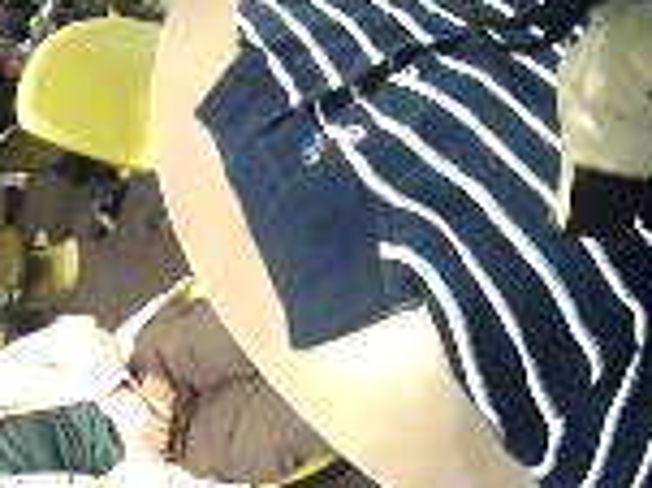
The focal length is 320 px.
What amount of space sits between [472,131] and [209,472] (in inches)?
24.18

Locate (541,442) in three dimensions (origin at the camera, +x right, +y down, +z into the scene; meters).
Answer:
(0.102, 0.077, 0.114)

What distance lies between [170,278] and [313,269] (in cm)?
149.7

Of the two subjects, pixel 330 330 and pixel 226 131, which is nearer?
pixel 330 330

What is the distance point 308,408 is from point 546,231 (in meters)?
0.163

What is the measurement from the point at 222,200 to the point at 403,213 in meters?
0.149

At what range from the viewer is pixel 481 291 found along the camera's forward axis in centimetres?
15.0

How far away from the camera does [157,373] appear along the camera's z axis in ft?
1.759

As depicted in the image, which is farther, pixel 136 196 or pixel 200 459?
pixel 136 196

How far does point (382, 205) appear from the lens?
179 millimetres

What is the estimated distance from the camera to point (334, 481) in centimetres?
89.4

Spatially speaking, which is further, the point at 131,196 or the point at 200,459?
the point at 131,196

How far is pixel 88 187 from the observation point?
211.5cm

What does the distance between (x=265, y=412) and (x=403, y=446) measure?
381mm

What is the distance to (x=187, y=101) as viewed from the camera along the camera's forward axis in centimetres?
31.0

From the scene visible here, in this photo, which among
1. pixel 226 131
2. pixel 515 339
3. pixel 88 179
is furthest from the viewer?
pixel 88 179

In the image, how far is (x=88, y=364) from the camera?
19.87 inches

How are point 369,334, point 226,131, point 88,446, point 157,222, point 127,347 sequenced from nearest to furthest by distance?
1. point 369,334
2. point 226,131
3. point 88,446
4. point 127,347
5. point 157,222

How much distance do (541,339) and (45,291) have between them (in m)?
2.897

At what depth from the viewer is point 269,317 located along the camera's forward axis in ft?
0.703

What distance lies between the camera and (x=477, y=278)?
15.3 centimetres

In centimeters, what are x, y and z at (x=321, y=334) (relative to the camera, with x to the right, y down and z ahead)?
(-0.2, 5.1, 18.2)

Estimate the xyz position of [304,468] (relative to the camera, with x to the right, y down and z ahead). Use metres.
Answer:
(-0.031, 0.419, 0.510)
